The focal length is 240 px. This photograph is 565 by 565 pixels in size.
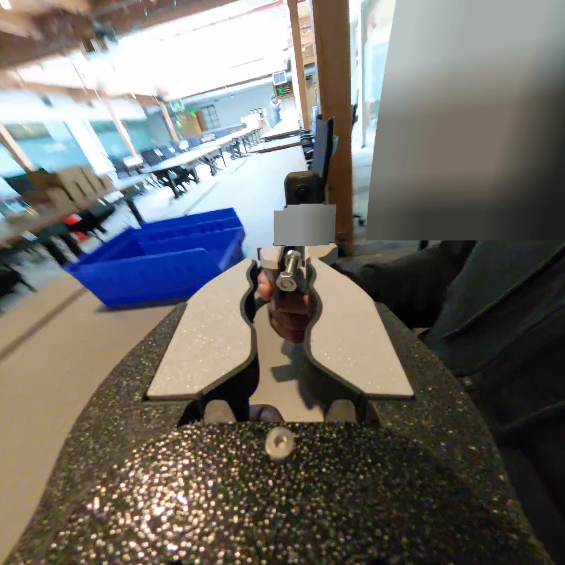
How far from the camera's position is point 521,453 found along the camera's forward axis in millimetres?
146

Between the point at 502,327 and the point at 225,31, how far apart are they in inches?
278.41

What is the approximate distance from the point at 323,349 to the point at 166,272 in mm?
423

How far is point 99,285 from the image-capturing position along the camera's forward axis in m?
0.459

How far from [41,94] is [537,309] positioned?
321.33 inches

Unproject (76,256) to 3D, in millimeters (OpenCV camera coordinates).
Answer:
(-1928, -244, 2223)

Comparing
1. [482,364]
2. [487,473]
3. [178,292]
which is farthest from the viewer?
[178,292]

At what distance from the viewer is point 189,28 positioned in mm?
4753

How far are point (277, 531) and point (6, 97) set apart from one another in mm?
8042

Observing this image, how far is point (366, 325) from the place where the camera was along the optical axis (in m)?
0.085

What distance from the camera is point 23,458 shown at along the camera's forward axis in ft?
0.864

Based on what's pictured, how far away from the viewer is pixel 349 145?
1.511 metres

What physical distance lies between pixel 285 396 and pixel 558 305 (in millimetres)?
238

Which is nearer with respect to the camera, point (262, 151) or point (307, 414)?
point (307, 414)

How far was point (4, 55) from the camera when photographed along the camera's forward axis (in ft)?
14.355

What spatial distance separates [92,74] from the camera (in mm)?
4987

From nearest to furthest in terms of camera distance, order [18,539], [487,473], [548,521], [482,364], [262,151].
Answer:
[487,473]
[548,521]
[482,364]
[18,539]
[262,151]

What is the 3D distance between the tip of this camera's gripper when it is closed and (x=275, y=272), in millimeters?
58

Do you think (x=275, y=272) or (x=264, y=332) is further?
(x=264, y=332)

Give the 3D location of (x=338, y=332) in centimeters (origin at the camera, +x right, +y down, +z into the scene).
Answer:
(1.9, 1.7, 8.2)

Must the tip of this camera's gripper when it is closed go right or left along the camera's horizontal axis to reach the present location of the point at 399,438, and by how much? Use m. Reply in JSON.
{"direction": "right", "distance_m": 0.025}

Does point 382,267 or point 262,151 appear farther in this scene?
point 262,151

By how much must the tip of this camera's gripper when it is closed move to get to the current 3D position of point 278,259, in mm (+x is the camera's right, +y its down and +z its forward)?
(-3, -7, 26)

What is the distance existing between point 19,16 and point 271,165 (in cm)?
626.5

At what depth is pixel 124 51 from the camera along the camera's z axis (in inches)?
184.91

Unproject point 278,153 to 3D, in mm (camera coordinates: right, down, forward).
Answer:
(-36, -1259, 2317)

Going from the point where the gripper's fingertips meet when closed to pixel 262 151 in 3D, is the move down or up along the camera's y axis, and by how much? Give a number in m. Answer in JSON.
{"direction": "up", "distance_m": 1.895}
